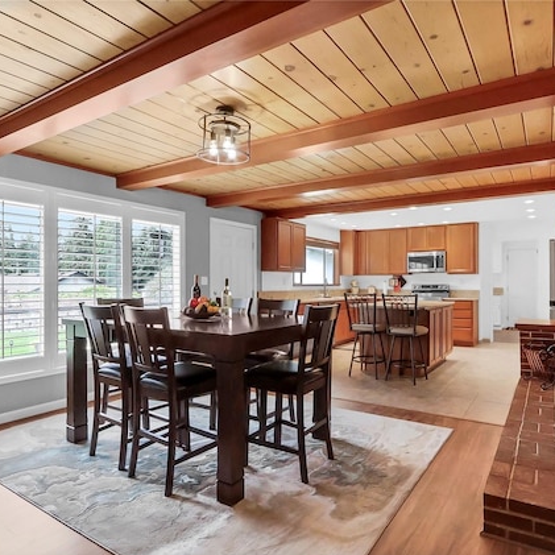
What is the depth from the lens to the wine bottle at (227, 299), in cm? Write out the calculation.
Edges: (226, 277), (227, 316)
Real span across the line of sight ≈ 30.5 cm
Span in pixels = sqrt((227 - 226)^2 + (316 - 277)^2) = 39 px
Focal length ≈ 420 px
Distance = focal length * real span / span in pixels = 420 * 30.5 / 39 = 328.5 cm
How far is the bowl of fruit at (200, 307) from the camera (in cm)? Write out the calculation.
Edges: (184, 309), (221, 310)
Real span across the line of sight ≈ 24.3 cm
Span in pixels = sqrt((221 - 184)^2 + (310 - 309)^2) = 37 px
Distance = focal length * real span / span in pixels = 420 * 24.3 / 37 = 275.8 cm
